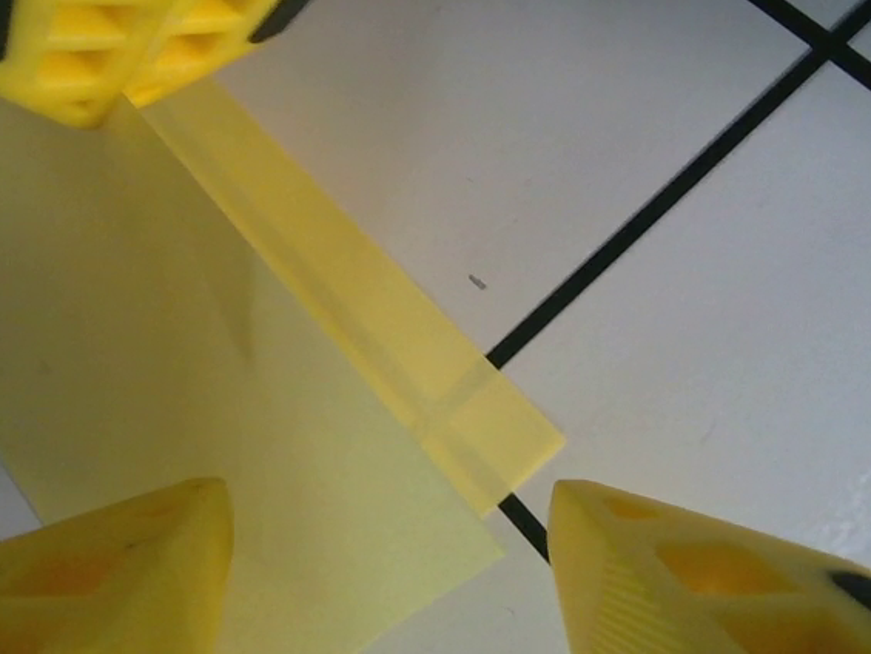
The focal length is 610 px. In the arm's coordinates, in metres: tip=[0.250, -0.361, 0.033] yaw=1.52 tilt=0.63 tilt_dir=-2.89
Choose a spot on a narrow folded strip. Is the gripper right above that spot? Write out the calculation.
Narrow folded strip: at (353, 307)
Spot straight below the gripper: (416, 480)
Gap right in the image ≈ -0.013 m
Gap up in the image ≈ 0.033 m
Image right, in the arm's axes = (cos(yaw), sin(yaw)) = (cos(1.52), sin(1.52)) = (0.051, 0.999)
Image up, in the arm's axes = (-sin(yaw), cos(yaw)) = (-0.999, 0.051)
Move = gap right · image right + gap up · image up = -0.013 · (0.051, 0.999) + 0.033 · (-0.999, 0.051) = (-0.034, -0.011) m
New position = tip + move = (0.250, -0.361) + (-0.034, -0.011) = (0.216, -0.372) m
Distance to move = √((-0.034)² + (-0.011)²) = 0.036 m
Lined up (within 0.02 m)? 0.036 ≥ 0.02, so no
